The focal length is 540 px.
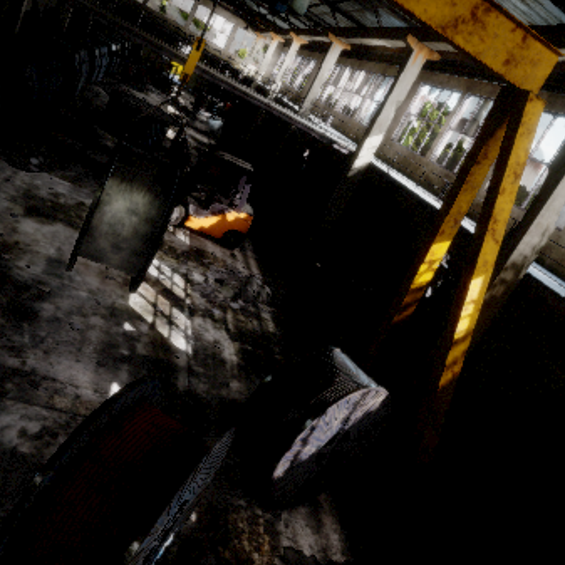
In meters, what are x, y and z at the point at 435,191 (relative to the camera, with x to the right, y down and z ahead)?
(5.22, -3.07, 17.92)

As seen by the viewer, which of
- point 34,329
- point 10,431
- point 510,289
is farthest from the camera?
point 510,289

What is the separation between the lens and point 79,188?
14.6 meters

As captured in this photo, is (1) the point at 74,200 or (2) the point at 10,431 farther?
(1) the point at 74,200

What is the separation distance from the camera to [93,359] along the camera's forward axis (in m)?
8.30

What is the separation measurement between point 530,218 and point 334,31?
20.0 metres

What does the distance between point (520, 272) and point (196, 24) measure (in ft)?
251

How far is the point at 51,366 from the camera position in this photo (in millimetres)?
7735

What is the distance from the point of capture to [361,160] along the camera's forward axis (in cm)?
1711

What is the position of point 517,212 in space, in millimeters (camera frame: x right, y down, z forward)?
(6233, -1858, 13769)

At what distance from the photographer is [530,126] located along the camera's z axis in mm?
7503

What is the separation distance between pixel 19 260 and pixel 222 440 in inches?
271

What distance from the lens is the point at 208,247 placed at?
1531cm

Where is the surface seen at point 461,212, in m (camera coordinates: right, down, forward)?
(3.06, -1.19, 8.90)

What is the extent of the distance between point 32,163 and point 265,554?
12.0 m

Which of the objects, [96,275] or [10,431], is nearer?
[10,431]

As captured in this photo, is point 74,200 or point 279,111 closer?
point 74,200

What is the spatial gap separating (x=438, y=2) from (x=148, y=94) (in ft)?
109

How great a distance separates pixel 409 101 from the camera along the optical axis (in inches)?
883

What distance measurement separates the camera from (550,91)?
46.5 feet

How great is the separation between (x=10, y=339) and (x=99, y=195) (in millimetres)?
2833

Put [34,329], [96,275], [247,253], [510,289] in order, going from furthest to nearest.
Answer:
[247,253] → [96,275] → [510,289] → [34,329]

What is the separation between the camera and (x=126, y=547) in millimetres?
3972
